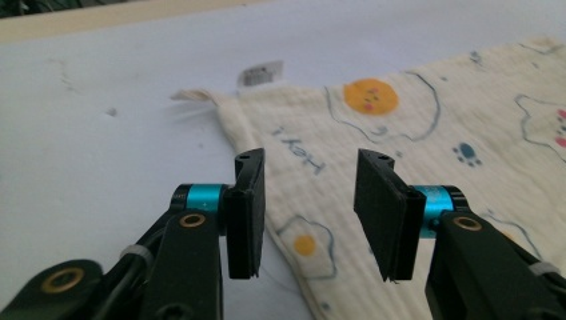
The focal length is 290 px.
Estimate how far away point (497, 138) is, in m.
0.18
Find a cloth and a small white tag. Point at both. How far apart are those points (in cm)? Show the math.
Cloth: pixel (462, 116), depth ≈ 19.1 cm
Small white tag: pixel (264, 74), depth ≈ 20.0 cm
Difference across the image ≈ 13.5 cm
Depth difference = 20.0 - 19.1 = 0.9 cm
Straight-line distance = √(difference across the image² + depth difference²) = √(13.5² + 0.9²) = 13.5 cm
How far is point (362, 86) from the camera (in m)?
0.20
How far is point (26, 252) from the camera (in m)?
0.12
